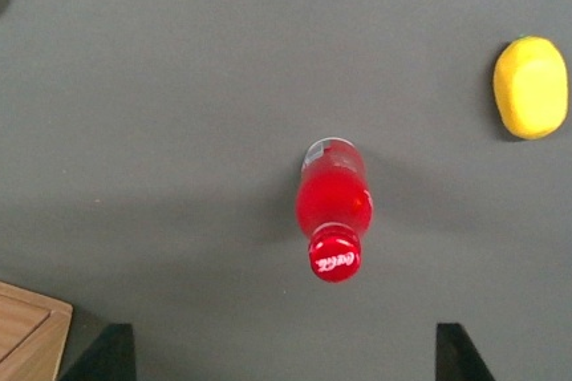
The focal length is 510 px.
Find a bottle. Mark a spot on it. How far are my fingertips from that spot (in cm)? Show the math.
Where the fingertips would meet: pixel (279, 332), depth ≈ 15.5 cm
Bottle: pixel (333, 199), depth ≈ 31.9 cm
Ahead = object depth − fingertip depth = 31.9 − 15.5 = 16.4 cm
Right of the fingertips ≈ 2.3 cm
Down from the fingertips ≈ -2.7 cm
Straight-line distance = √(ahead² + right² + down²) = √(16.4² + 2.3² + (-2.7)²) = 16.8 cm
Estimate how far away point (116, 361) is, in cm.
12.7
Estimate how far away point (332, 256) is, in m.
0.272
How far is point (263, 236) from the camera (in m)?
0.465
